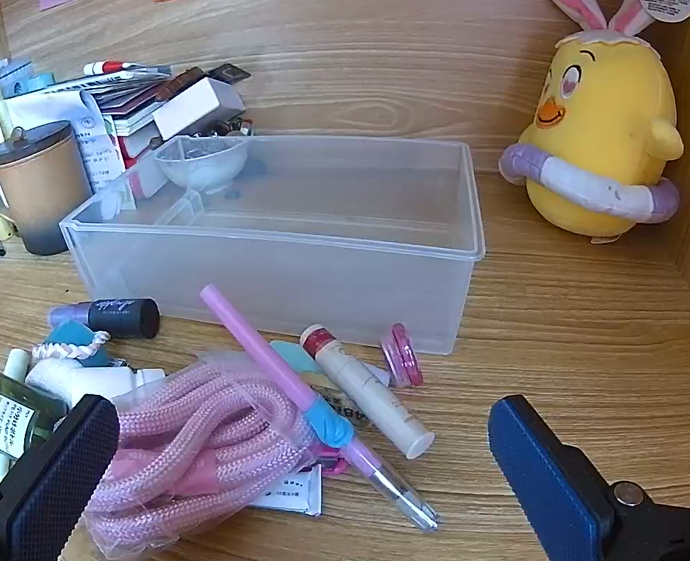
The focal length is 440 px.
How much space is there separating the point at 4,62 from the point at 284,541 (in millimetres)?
644

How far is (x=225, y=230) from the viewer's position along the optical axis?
224 millimetres

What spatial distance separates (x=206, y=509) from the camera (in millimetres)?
149

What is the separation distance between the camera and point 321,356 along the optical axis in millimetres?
205

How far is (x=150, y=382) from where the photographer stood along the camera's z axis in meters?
0.195

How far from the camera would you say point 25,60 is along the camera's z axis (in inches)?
16.05

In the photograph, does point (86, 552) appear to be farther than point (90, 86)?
No

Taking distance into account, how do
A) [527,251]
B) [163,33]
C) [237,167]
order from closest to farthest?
[527,251], [237,167], [163,33]

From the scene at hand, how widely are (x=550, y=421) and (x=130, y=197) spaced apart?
323mm

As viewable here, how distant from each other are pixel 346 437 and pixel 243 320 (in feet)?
0.229

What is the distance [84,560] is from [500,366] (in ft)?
0.787

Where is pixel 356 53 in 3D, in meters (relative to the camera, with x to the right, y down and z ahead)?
(0.016, -0.228, 0.401)

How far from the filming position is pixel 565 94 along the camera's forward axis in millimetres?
289

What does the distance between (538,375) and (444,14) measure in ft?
1.101

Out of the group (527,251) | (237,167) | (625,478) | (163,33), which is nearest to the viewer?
(625,478)

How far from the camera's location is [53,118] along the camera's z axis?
344mm

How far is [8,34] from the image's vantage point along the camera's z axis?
0.397 meters

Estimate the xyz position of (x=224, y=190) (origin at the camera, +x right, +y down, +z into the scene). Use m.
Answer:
(-0.110, -0.083, 0.388)

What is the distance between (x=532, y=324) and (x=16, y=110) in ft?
1.640

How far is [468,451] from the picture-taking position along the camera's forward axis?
0.196 meters

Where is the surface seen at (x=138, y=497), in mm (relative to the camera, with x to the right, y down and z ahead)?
(-75, 82, 136)

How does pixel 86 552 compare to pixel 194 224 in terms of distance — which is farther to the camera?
pixel 194 224

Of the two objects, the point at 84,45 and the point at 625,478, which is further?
the point at 84,45
